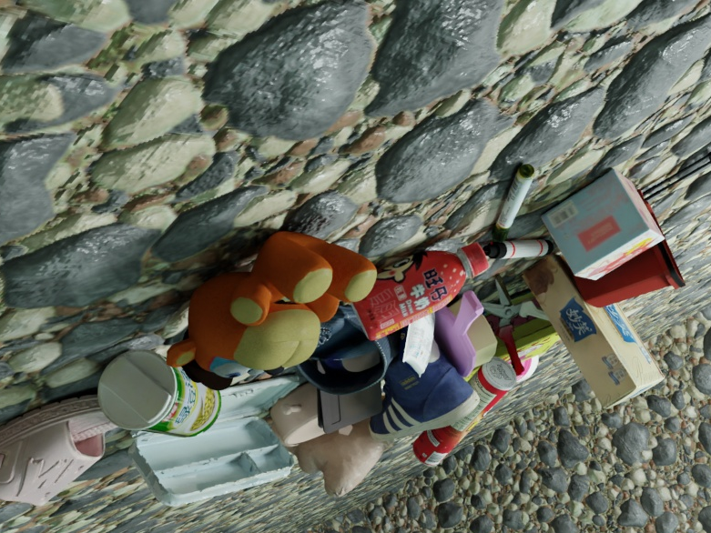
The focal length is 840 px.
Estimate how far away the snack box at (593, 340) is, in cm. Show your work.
Edge pixels: (547, 255), (636, 396)
Actual span across the view ~ 22.5 cm
Span in pixels = sqrt((636 - 547)**2 + (396 - 255)**2) = 167 px
Depth = focal length * actual span / span in pixels = 840 * 22.5 / 167 = 113.2 cm
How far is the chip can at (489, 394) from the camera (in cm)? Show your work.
Edge pixels: (510, 364), (417, 459)
Actual span across the view ~ 19.0 cm
Span in pixels = sqrt((510 - 417)**2 + (459 - 364)**2) = 133 px
Depth = focal length * actual span / span in pixels = 840 * 19.0 / 133 = 120.0 cm
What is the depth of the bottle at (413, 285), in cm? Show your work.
Edge pixels: (358, 317), (485, 252)
Actual span across the view ~ 13.8 cm
Span in pixels = sqrt((485 - 358)**2 + (317 - 252)**2) = 143 px
Depth = focal length * actual span / span in pixels = 840 * 13.8 / 143 = 81.1 cm
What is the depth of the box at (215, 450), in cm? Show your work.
Edge pixels: (135, 436), (288, 393)
Actual span across the view ~ 18.3 cm
Span in pixels = sqrt((288 - 135)**2 + (436 - 393)**2) = 159 px
Depth = focal length * actual span / span in pixels = 840 * 18.3 / 159 = 96.7 cm
